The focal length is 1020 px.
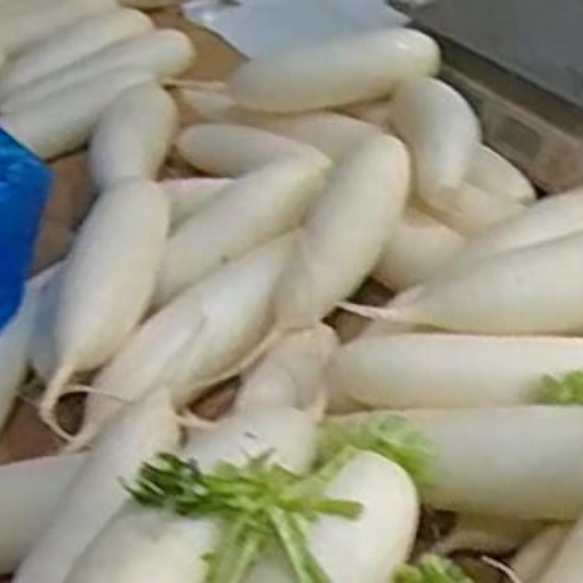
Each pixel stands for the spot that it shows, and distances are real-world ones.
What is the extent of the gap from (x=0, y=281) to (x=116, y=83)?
361 millimetres

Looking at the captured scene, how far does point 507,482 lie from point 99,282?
368 millimetres

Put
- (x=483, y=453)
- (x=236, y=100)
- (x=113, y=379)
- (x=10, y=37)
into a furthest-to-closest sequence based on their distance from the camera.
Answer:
(x=10, y=37), (x=236, y=100), (x=113, y=379), (x=483, y=453)

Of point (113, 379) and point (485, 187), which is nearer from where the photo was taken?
point (113, 379)

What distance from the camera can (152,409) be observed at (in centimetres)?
66.4

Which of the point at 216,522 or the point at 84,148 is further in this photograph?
the point at 84,148

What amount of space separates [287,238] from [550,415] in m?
0.337

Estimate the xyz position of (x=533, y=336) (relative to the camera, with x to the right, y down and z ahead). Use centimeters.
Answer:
(16.1, 3.0, 67.3)

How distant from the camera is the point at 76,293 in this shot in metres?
0.800

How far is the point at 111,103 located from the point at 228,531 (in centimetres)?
69.6

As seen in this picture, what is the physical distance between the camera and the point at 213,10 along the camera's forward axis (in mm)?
1433

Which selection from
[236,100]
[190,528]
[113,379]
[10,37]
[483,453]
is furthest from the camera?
[10,37]

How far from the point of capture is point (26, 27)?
1.362 metres

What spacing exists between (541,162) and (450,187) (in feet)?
0.501

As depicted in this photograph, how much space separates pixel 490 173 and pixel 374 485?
1.440 feet

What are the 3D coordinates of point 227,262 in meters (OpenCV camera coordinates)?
(-0.054, -0.024, 0.884)

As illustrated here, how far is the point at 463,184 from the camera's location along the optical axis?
0.869m

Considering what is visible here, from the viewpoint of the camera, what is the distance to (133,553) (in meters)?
0.524

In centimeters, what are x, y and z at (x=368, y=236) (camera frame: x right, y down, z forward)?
(6.3, -4.4, 83.6)

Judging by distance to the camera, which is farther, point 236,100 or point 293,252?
point 236,100

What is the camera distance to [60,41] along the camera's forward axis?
1360mm

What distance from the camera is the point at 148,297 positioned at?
83.3 centimetres

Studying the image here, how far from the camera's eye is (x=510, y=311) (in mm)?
666
